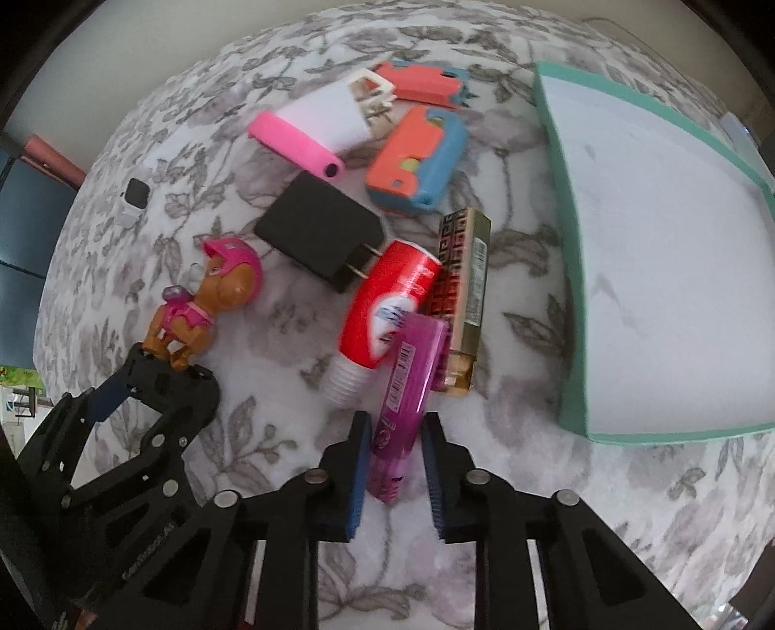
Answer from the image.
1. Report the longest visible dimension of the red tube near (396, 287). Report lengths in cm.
I'd say 7.3 cm.
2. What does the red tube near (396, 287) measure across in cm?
Maybe 2.1 cm.
